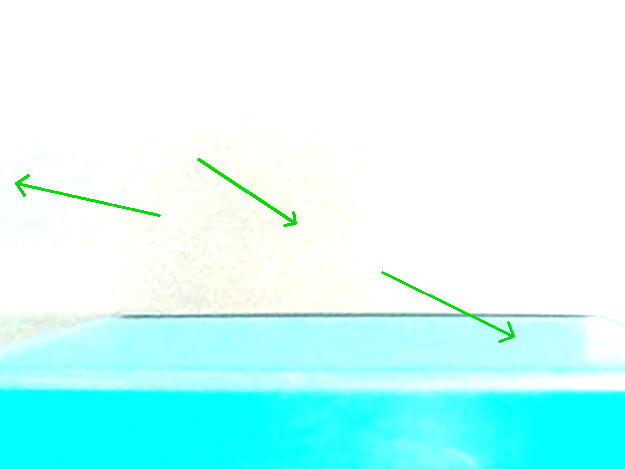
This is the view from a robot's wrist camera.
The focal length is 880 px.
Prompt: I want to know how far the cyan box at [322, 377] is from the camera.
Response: 6 in

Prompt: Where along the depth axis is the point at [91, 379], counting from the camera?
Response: 6 in

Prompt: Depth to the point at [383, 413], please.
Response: 8 in

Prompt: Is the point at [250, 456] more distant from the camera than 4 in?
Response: yes

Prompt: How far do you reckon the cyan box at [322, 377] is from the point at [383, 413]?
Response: 3 in

